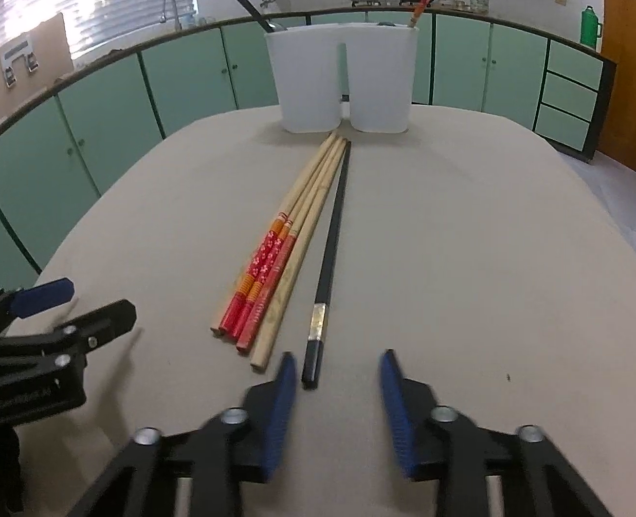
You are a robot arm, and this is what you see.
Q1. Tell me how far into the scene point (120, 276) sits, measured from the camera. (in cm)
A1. 19.0 cm

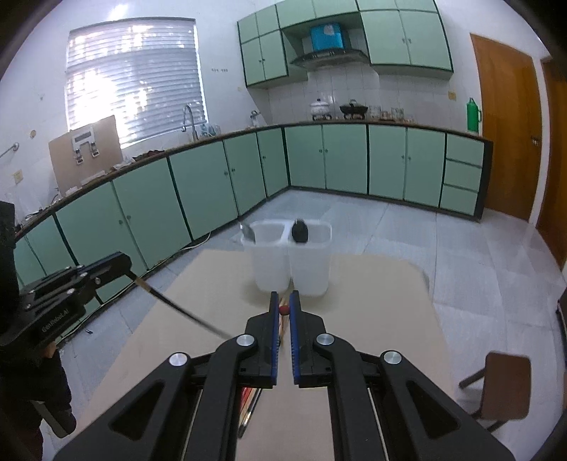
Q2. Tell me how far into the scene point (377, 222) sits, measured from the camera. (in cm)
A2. 163.4 cm

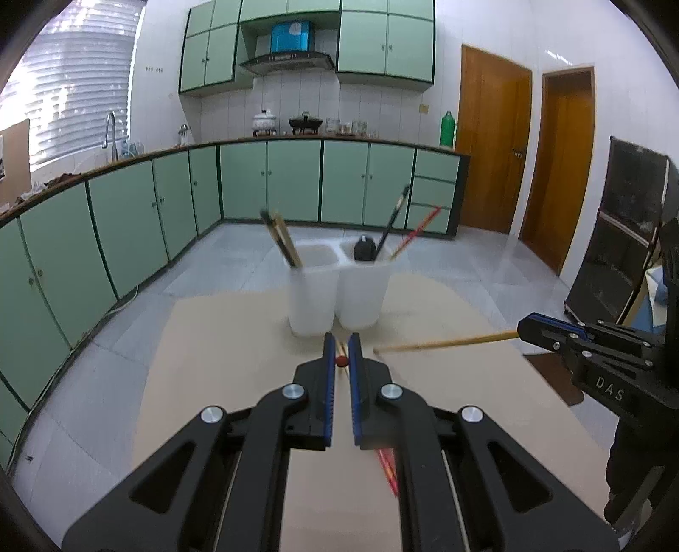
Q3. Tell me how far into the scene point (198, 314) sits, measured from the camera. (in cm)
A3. 40.5 cm

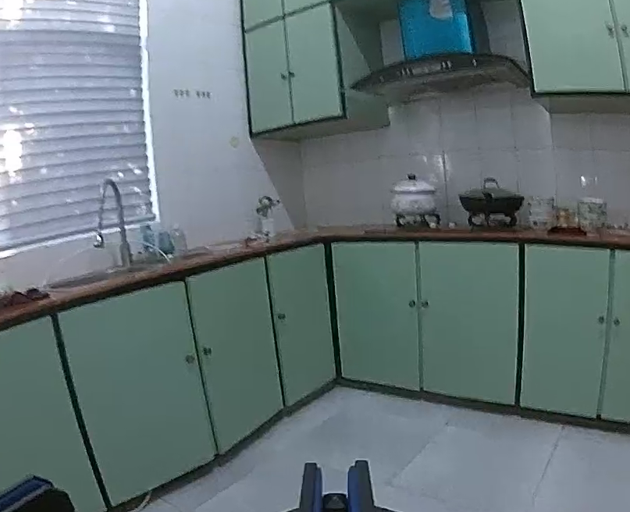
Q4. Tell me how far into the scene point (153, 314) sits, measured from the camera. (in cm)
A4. 152.9 cm

